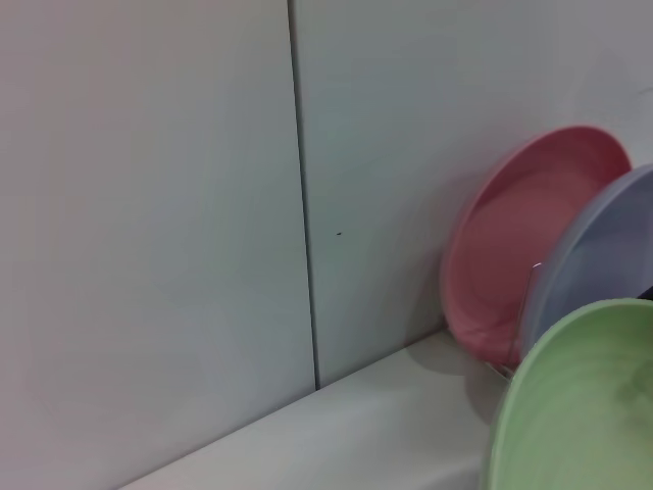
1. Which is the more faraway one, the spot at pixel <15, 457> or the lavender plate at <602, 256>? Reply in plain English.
Between the spot at pixel <15, 457> and the lavender plate at <602, 256>, the more distant from the lens is the lavender plate at <602, 256>.
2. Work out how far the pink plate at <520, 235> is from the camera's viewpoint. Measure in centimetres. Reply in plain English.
The pink plate at <520, 235> is at a depth of 49.6 centimetres.
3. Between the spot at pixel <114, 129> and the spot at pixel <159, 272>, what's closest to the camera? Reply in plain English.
Of the spot at pixel <114, 129> and the spot at pixel <159, 272>, nearest the camera position is the spot at pixel <114, 129>.
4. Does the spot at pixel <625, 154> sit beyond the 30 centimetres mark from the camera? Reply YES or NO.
YES
